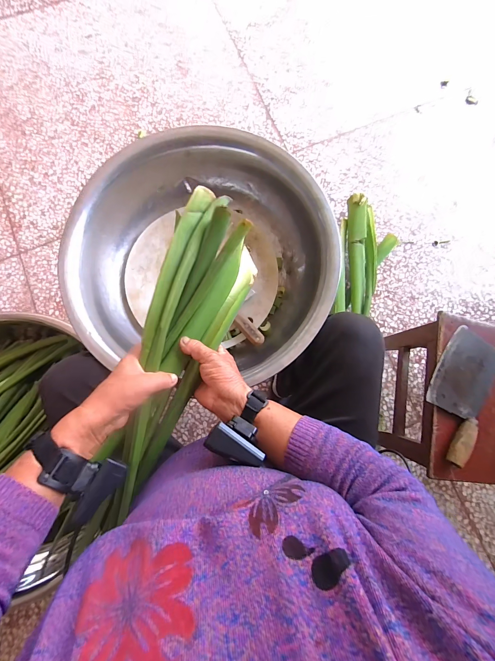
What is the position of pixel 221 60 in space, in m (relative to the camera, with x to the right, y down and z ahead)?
(-0.097, -0.996, 1.049)

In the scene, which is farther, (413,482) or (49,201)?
(49,201)

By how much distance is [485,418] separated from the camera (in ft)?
1.850

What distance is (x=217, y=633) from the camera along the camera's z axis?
0.179 meters

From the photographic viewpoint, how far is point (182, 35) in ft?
3.500

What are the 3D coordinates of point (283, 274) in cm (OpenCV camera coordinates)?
(8.8, -13.6, 68.7)

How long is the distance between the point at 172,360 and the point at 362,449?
26.9cm

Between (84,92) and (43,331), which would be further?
(84,92)

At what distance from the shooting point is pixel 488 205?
959 mm

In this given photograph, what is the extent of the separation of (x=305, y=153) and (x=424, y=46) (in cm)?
52.2

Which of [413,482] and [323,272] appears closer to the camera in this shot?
[413,482]

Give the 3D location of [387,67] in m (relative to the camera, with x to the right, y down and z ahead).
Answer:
(0.495, -0.931, 1.009)

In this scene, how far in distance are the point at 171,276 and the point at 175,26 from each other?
1284 millimetres

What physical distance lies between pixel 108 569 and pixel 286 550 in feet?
0.469

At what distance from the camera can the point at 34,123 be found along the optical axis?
1.026 m

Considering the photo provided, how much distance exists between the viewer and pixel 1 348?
83.3 centimetres

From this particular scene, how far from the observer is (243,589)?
0.197 meters

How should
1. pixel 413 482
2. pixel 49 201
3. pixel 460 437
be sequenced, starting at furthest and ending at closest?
pixel 49 201 → pixel 460 437 → pixel 413 482

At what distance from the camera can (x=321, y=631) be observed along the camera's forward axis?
16.6cm

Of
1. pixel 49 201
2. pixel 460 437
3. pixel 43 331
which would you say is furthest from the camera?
pixel 49 201

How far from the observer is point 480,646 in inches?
5.68

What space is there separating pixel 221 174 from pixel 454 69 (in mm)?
967

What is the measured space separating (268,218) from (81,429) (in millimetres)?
595
